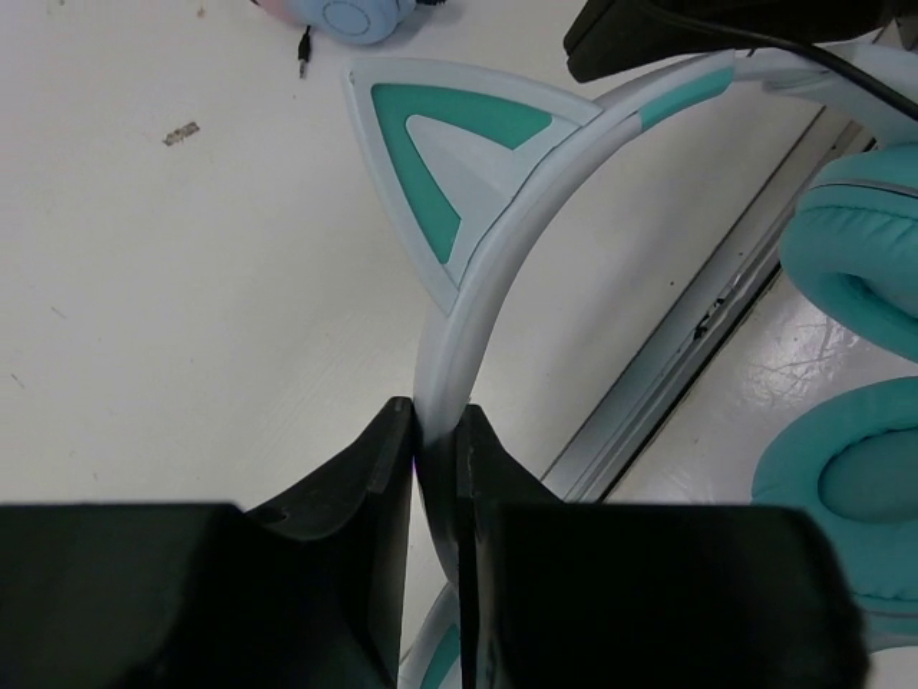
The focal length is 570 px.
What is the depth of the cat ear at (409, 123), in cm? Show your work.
True span ≈ 4.1 cm
Edges: (347, 76), (511, 202)
Span in pixels = sqrt((511 - 347)^2 + (202 - 76)^2) = 207 px
Depth = focal length * true span / span in pixels = 570 * 4.1 / 207 = 11.3 cm
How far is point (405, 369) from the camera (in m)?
0.41
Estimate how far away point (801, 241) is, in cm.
17.0
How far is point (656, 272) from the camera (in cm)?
39.4
